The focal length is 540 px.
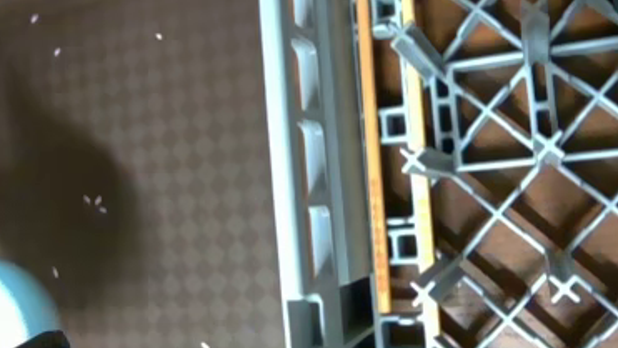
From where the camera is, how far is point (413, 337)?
11.61 inches

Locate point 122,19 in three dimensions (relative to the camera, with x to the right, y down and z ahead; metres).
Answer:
(-0.130, -0.109, 0.393)

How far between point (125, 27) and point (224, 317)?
8.34 inches

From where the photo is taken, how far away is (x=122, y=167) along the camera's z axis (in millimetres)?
387

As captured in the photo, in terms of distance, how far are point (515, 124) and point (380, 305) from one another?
0.396 feet

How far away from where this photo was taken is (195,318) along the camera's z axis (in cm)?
35.8

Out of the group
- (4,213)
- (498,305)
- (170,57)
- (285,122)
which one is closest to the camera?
(285,122)

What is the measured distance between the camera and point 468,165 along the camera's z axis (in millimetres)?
281

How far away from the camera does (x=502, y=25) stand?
0.898ft

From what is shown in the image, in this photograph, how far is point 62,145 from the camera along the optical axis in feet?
1.345

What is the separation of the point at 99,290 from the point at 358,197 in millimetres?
212

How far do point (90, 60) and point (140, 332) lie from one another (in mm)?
195

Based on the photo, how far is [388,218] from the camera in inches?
11.68

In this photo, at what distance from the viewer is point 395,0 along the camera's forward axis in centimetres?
29.1

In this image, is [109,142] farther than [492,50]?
Yes

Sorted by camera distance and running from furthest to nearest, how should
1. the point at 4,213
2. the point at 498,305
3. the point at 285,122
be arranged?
the point at 4,213
the point at 498,305
the point at 285,122

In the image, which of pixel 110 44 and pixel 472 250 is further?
pixel 110 44

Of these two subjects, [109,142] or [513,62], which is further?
[109,142]

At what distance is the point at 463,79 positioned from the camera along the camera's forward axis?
0.947ft

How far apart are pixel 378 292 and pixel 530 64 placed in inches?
5.66

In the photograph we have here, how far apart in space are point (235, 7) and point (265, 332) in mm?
208

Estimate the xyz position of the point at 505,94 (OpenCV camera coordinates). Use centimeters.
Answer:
(10.2, -4.1, 27.2)

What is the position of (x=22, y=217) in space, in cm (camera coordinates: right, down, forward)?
(-21.3, 3.3, 42.3)
